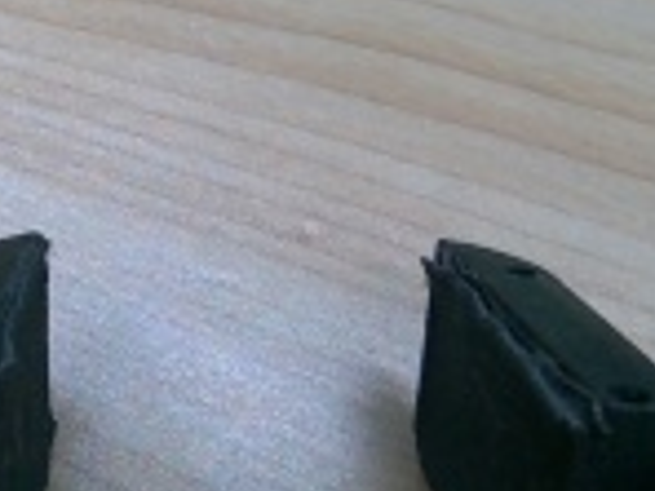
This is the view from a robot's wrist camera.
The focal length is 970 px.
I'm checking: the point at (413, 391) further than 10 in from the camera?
Nope
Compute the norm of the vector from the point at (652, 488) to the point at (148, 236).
2.8 in
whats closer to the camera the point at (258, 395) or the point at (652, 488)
The point at (652, 488)
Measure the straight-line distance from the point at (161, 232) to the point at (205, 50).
1.2 in
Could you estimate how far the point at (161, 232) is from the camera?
4.8 in
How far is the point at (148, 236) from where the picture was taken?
4.7 in
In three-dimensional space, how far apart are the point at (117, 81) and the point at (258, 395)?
2.0 in
